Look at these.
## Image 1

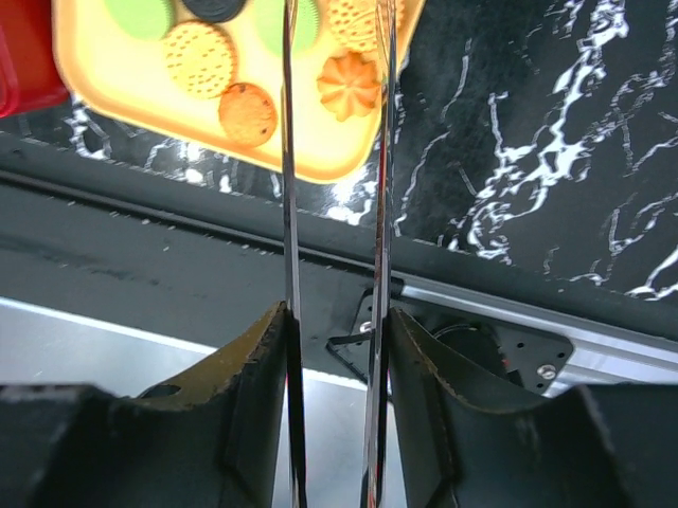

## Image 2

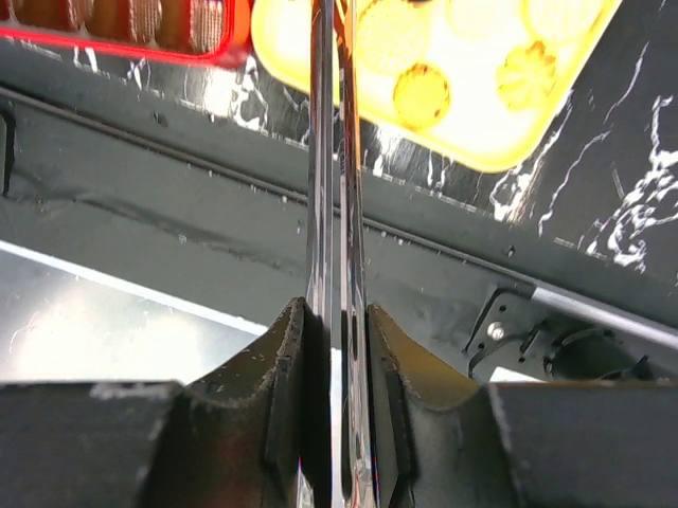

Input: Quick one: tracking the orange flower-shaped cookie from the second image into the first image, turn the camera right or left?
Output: left
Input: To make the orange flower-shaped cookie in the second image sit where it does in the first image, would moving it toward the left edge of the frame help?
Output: yes
